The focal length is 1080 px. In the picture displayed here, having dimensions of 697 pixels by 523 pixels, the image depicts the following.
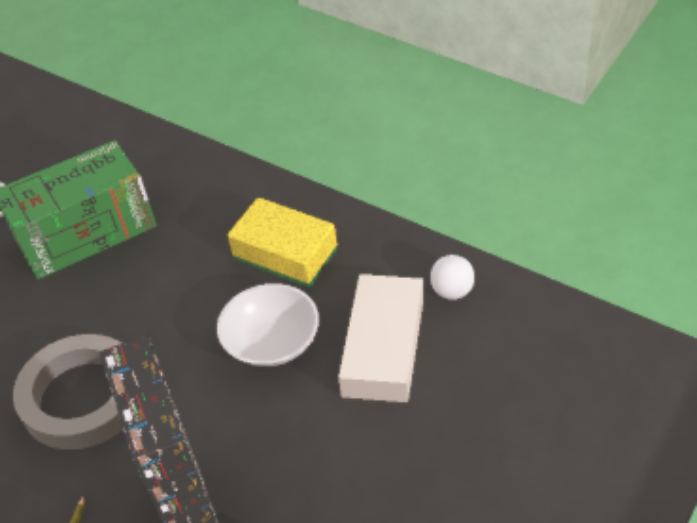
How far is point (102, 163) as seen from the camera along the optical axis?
1104 millimetres

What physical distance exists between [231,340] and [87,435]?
15.2cm

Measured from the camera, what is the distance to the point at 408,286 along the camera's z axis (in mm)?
1025

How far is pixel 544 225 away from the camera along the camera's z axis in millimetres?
2239

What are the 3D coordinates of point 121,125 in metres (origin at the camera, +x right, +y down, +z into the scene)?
(-0.252, -0.152, 1.252)

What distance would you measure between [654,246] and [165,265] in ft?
4.411

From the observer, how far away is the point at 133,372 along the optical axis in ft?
2.593

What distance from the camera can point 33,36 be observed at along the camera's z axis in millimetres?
2780

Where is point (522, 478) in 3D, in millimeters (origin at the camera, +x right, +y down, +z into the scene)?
(150, 188, 914)

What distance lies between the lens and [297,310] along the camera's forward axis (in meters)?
1.040

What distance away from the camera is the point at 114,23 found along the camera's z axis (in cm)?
279.4

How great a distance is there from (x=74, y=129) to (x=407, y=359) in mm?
514

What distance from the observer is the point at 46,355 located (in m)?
1.015
